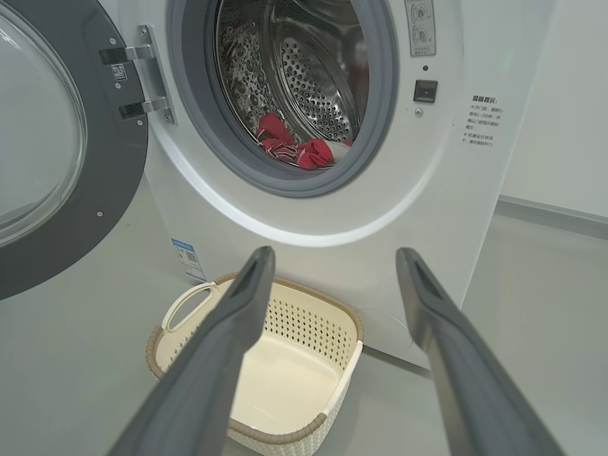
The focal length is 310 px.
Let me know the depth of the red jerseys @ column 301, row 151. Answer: 0.525 meters from the camera.
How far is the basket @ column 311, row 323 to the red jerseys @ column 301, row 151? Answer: Best guess: 0.294 meters.
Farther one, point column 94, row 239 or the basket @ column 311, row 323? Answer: The basket @ column 311, row 323, I'd say.
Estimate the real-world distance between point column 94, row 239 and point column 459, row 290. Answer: Roughly 0.501 meters.
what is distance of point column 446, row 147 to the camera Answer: Maybe 0.303 meters.
